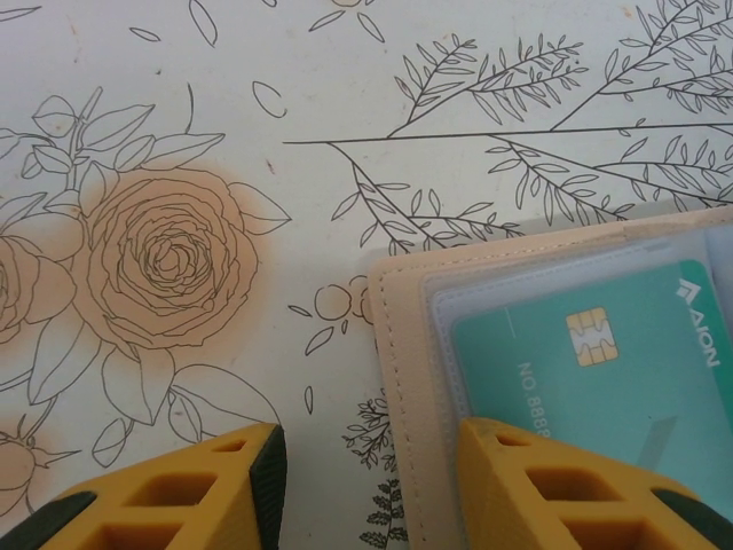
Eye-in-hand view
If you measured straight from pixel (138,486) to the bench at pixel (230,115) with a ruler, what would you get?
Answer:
79 millimetres
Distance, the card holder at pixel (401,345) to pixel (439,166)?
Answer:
43 millimetres
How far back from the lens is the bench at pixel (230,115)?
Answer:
104 millimetres
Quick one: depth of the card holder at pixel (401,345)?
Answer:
100 millimetres
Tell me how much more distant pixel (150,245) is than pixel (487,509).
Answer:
27 millimetres
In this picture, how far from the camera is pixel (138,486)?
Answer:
66 millimetres
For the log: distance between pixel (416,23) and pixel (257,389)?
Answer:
95 millimetres
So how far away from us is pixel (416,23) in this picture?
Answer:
110 millimetres
